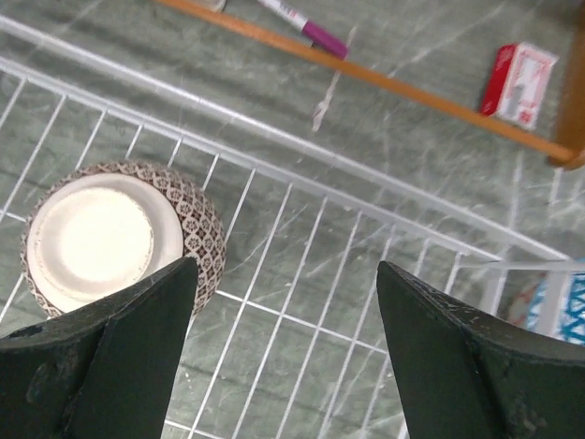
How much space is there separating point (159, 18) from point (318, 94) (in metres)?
0.14

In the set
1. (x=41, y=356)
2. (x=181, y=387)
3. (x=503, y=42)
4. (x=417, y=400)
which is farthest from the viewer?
(x=503, y=42)

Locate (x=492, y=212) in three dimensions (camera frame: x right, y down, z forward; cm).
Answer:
(17.6, -0.7, 32.1)

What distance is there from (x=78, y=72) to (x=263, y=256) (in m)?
0.20

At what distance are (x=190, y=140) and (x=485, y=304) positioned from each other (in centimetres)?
27.9

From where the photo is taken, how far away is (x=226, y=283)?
27.9 centimetres

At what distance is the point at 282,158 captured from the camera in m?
0.30

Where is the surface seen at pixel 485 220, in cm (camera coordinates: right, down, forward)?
(10.7, 0.1, 20.4)

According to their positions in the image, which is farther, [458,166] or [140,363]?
[458,166]

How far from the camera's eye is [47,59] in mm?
279

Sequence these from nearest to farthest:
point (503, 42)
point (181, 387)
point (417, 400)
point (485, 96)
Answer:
point (417, 400)
point (181, 387)
point (485, 96)
point (503, 42)

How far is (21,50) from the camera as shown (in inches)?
10.92

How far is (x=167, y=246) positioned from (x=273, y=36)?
0.19 m

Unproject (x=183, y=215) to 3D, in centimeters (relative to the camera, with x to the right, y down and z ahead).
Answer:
(-5.8, -0.2, 19.5)

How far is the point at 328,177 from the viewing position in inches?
11.88

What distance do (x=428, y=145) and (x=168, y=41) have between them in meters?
0.23

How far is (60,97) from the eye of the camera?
0.28m

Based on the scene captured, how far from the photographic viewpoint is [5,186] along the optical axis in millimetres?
264

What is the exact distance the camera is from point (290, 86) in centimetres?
30.6

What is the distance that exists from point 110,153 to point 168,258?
0.463 feet

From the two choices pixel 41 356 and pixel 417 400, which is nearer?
pixel 41 356

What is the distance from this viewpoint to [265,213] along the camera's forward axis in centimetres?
29.0

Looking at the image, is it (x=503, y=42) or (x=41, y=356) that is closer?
(x=41, y=356)
